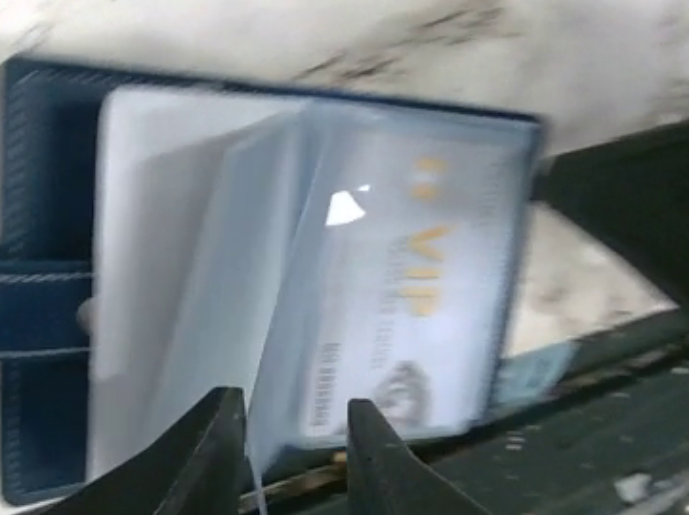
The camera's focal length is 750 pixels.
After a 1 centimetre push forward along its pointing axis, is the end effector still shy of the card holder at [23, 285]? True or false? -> true
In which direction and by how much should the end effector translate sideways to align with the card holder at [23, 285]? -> 2.3 inches to the left
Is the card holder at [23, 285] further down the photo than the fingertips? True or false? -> false
